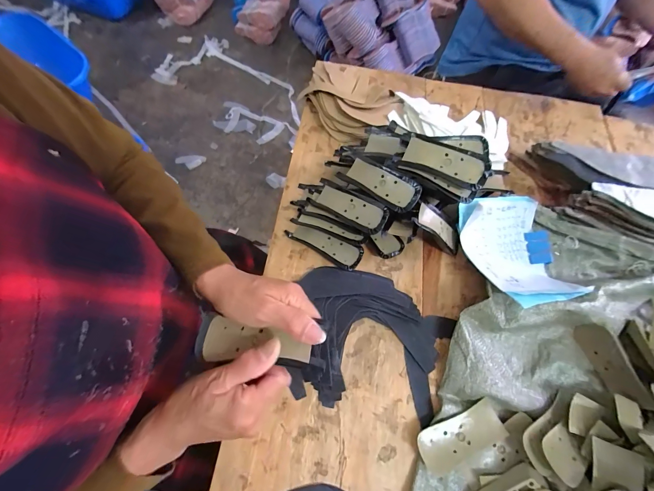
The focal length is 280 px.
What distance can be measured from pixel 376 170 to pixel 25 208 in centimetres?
33.9

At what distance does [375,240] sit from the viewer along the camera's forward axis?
0.419 meters

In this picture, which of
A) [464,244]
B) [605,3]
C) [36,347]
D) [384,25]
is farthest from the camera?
[384,25]

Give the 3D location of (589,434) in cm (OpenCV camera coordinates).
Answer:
(30.2, 21.7, 31.6)

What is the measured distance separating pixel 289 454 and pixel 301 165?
41.0 cm

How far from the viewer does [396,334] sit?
0.379 m

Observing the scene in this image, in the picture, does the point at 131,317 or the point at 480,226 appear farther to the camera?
the point at 480,226

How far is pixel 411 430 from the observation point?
33.9cm

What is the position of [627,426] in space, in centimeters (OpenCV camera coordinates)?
(34.0, 20.4, 31.1)

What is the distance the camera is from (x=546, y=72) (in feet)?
2.432

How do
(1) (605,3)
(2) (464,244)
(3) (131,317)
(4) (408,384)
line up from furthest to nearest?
1. (1) (605,3)
2. (2) (464,244)
3. (4) (408,384)
4. (3) (131,317)

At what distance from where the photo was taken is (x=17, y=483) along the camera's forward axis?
0.153 metres

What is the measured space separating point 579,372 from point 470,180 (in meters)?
0.295

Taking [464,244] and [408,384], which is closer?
[408,384]

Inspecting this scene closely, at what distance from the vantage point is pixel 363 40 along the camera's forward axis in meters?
1.414

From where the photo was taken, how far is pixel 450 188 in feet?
1.210

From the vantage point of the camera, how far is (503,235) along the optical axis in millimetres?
433

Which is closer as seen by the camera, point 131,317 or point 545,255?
point 131,317

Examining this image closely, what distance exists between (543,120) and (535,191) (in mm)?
179

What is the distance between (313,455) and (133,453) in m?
0.190

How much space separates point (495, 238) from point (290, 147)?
1158mm

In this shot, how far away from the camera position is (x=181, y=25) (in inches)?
63.57

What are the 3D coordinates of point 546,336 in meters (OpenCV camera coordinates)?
(0.311, 0.129, 0.389)
